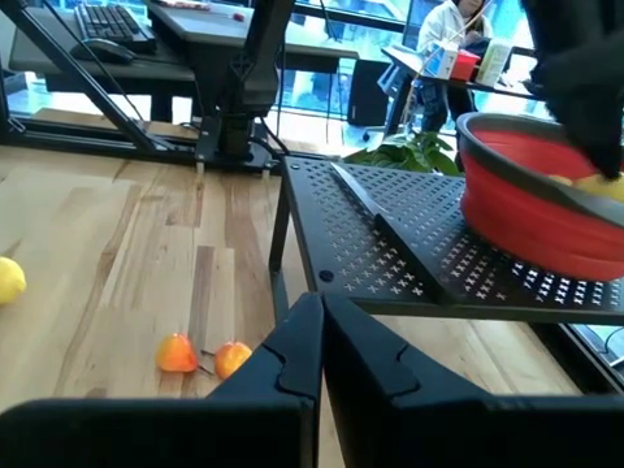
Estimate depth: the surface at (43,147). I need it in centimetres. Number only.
62.7

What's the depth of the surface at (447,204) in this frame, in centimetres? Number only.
41.6

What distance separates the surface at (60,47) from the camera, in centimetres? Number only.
57.8

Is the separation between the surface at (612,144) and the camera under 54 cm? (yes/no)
yes

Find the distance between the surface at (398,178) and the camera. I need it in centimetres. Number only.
44.2

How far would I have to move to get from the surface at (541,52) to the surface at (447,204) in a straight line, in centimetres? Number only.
15.0

